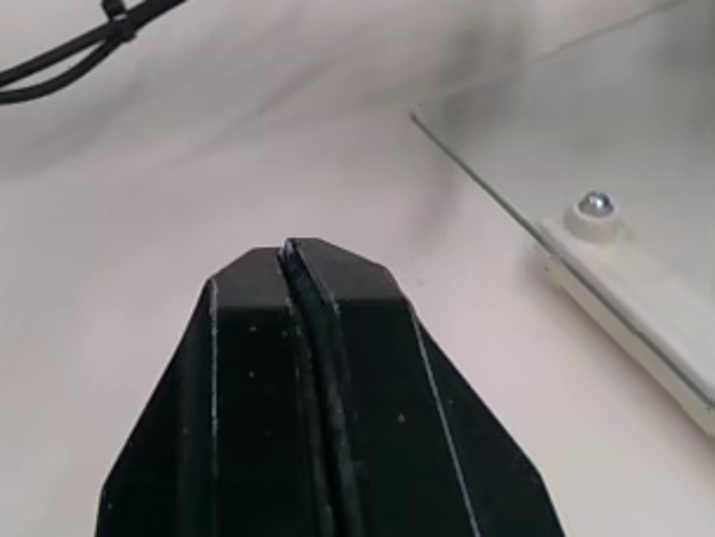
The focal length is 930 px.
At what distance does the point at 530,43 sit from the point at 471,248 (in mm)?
119

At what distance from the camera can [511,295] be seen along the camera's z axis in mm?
278

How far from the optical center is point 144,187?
333 millimetres

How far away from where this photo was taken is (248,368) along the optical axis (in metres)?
0.07

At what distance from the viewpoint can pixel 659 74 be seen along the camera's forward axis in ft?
1.16

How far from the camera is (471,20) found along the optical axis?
39.0 cm

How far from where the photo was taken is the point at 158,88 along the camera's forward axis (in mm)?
381

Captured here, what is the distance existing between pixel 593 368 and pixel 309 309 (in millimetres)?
192

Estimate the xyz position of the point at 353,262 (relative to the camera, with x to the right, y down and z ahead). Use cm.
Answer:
(-0.1, -0.1, 8.7)

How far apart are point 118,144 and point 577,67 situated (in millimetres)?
180

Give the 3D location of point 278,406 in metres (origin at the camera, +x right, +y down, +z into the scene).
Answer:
(-0.006, 0.010, 0.067)

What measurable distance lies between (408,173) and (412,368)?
0.25 metres

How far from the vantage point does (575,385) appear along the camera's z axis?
0.826 feet

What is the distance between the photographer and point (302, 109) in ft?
1.17

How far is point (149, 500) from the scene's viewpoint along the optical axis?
62mm

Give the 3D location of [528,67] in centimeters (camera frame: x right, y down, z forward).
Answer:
(6.5, -7.8, 36.3)
